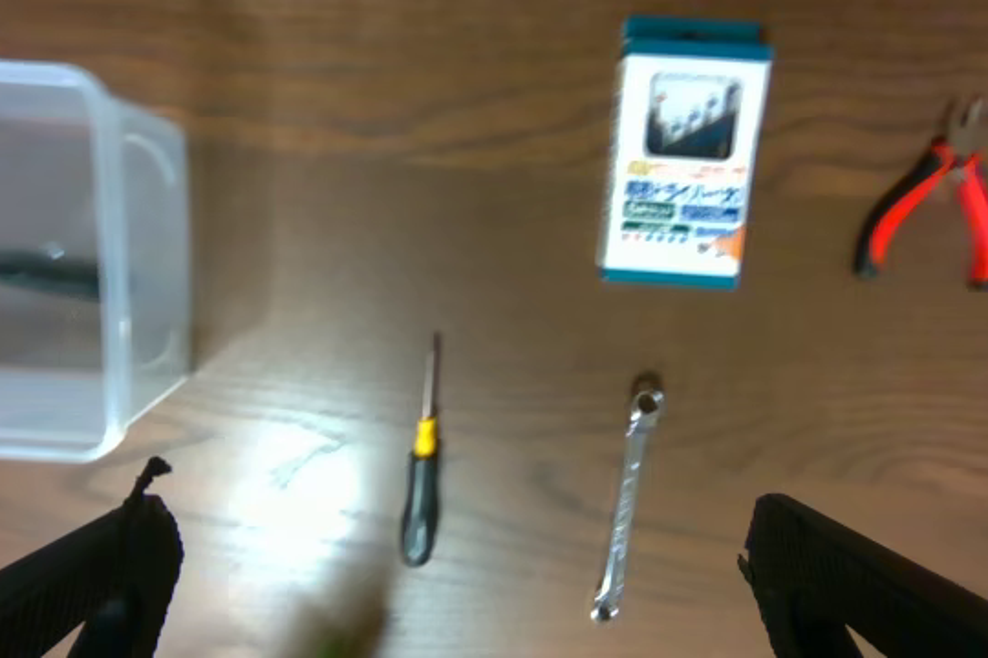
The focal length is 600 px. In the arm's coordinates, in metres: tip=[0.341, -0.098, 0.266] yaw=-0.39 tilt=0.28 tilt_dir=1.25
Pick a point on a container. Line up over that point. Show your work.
Container: pixel (33, 170)
Going straight down, the gripper lands at: (467, 315)
Offset right in the image ≈ -0.269 m
Offset up in the image ≈ 0.087 m
Image right, in the arm's axes = (cos(yaw), sin(yaw)) = (cos(-0.39), sin(-0.39)) = (0.925, -0.380)
Image up, in the arm's axes = (-sin(yaw), cos(yaw)) = (0.380, 0.925)
Move = offset right * image right + offset up * image up = -0.269 * (0.925, -0.380) + 0.087 * (0.380, 0.925) = (-0.216, 0.183) m
Goal = tip + move = (0.341, -0.098) + (-0.216, 0.183) = (0.125, 0.085) m
Distance to move = sqrt((-0.216)^2 + 0.183^2) = 0.283 m
Lined up before moving (within 0.02 m)? 0.283 >= 0.02, so no
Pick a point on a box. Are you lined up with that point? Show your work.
Box: pixel (696, 63)
Going straight down, the gripper lands at: (467, 315)
Offset right in the image ≈ 0.121 m
Offset up in the image ≈ 0.142 m
Image right, in the arm's axes = (cos(yaw), sin(yaw)) = (cos(-0.39), sin(-0.39)) = (0.925, -0.380)
Image up, in the arm's axes = (-sin(yaw), cos(yaw)) = (0.380, 0.925)
Move = offset right * image right + offset up * image up = 0.121 * (0.925, -0.380) + 0.142 * (0.380, 0.925) = (0.166, 0.085) m
Goal = tip + move = (0.341, -0.098) + (0.166, 0.085) = (0.507, -0.013) m
Distance to move = sqrt(0.166^2 + 0.085^2) = 0.186 m
Lined up (within 0.02 m)? 0.186 >= 0.02, so no
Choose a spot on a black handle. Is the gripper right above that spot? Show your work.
Black handle: pixel (419, 514)
Going straight down, the gripper lands at: (467, 315)
Offset right in the image ≈ -0.029 m
Offset up in the image ≈ -0.127 m
Image right, in the arm's axes = (cos(yaw), sin(yaw)) = (cos(-0.39), sin(-0.39)) = (0.925, -0.380)
Image up, in the arm's axes = (-sin(yaw), cos(yaw)) = (0.380, 0.925)
Move = offset right * image right + offset up * image up = -0.029 * (0.925, -0.380) + (-0.127) * (0.380, 0.925) = (-0.075, -0.106) m
Goal = tip + move = (0.341, -0.098) + (-0.075, -0.106) = (0.266, -0.204) m
Distance to move = sqrt((-0.075)^2 + (-0.106)^2) = 0.130 m
Lined up (within 0.02 m)? 0.130 >= 0.02, so no
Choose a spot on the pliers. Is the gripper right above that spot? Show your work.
Pliers: pixel (952, 156)
Going straight down, the gripper lands at: (467, 315)
Offset right in the image ≈ 0.275 m
Offset up in the image ≈ 0.097 m
Image right, in the arm's axes = (cos(yaw), sin(yaw)) = (cos(-0.39), sin(-0.39)) = (0.925, -0.380)
Image up, in the arm's axes = (-sin(yaw), cos(yaw)) = (0.380, 0.925)
Move = offset right * image right + offset up * image up = 0.275 * (0.925, -0.380) + 0.097 * (0.380, 0.925) = (0.291, -0.015) m
Goal = tip + move = (0.341, -0.098) + (0.291, -0.015) = (0.632, -0.113) m
Distance to move = sqrt(0.291^2 + (-0.015)^2) = 0.291 m
Lined up (within 0.02 m)? 0.291 >= 0.02, so no
